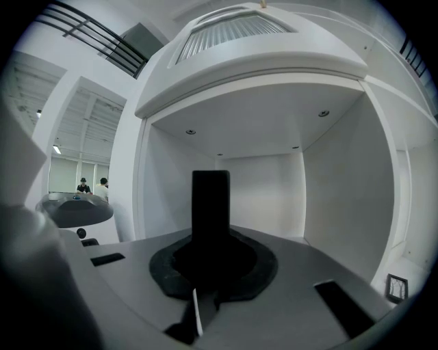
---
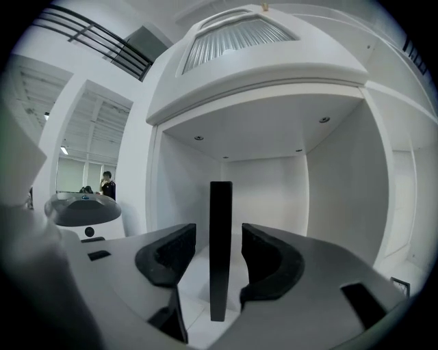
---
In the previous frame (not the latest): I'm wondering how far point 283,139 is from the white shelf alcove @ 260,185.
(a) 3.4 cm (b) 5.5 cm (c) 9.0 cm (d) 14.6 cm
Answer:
(d) 14.6 cm
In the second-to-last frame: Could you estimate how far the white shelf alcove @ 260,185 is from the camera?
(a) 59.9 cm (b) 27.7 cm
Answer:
(b) 27.7 cm
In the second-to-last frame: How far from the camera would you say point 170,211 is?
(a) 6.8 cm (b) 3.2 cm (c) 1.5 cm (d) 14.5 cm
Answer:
(d) 14.5 cm
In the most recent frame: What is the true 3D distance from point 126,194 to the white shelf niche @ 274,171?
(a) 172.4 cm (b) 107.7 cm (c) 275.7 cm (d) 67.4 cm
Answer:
(b) 107.7 cm
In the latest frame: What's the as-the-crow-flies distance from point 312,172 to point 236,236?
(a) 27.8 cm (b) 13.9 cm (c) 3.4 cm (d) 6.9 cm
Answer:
(a) 27.8 cm
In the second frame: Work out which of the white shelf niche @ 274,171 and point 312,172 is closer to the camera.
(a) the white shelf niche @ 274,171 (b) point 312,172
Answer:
(b) point 312,172
